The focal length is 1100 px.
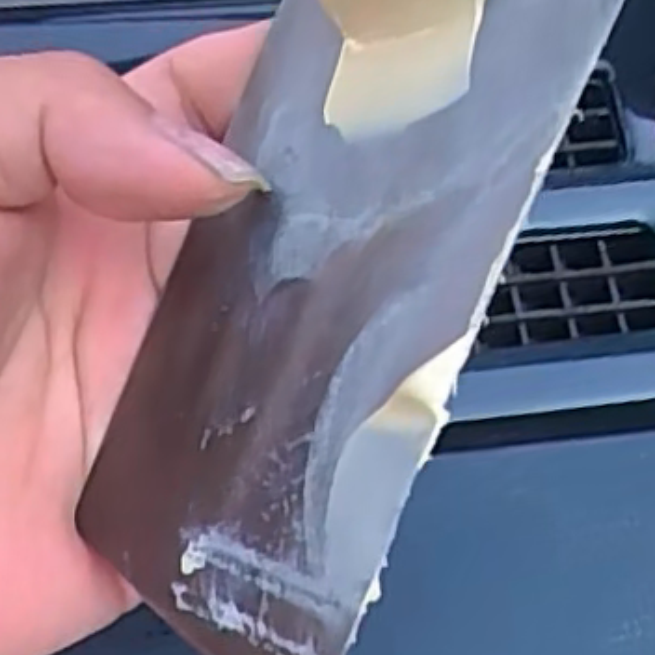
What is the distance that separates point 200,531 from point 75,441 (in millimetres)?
39

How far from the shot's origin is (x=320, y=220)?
161 mm

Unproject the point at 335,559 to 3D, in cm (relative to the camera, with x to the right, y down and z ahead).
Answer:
(0.1, 2.9, 13.6)

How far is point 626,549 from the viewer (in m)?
0.215

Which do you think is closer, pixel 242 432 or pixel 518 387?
pixel 242 432

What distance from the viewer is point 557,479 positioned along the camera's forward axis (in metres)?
0.225

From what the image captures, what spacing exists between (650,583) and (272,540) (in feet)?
0.318

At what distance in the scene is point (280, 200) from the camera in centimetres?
17.0

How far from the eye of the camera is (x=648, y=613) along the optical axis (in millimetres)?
208

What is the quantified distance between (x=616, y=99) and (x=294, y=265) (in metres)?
0.151

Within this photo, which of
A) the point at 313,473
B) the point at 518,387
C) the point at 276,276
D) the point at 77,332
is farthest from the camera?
the point at 518,387

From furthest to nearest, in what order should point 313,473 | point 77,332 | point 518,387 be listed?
point 518,387 → point 77,332 → point 313,473

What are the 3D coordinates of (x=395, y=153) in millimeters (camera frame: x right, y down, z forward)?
(9, -24, 153)

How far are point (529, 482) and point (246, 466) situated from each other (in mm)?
88

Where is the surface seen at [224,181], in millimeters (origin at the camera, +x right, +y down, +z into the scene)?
(-15, -22, 163)

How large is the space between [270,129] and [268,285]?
30 mm

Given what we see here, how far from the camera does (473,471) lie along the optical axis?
226 millimetres

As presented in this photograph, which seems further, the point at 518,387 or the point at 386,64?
the point at 518,387

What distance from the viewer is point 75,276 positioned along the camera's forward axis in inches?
7.34

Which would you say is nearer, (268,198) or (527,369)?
(268,198)

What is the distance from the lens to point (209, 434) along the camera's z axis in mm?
166

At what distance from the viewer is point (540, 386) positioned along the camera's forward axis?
9.47 inches
